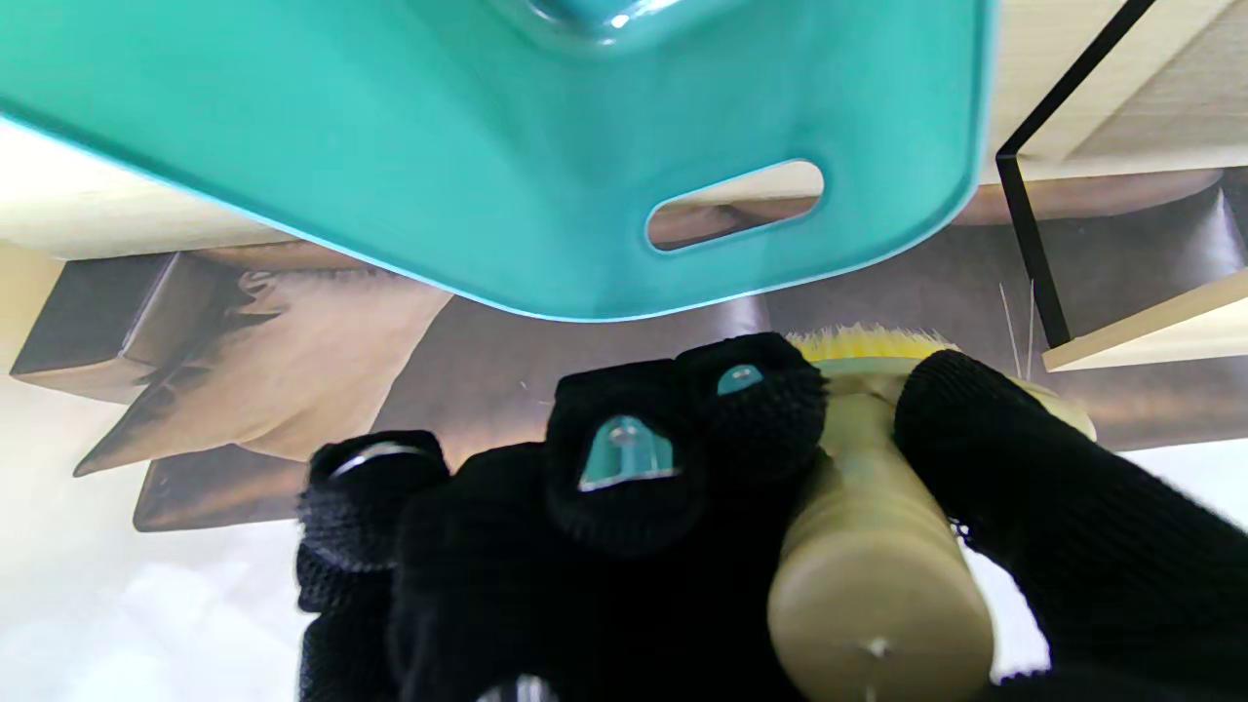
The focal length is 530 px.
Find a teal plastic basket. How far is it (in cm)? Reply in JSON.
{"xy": [461, 137], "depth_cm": 20.4}
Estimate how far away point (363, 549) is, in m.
0.067
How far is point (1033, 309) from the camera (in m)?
0.368
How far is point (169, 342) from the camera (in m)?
0.366
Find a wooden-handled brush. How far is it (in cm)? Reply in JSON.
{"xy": [877, 610], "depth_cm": 5.3}
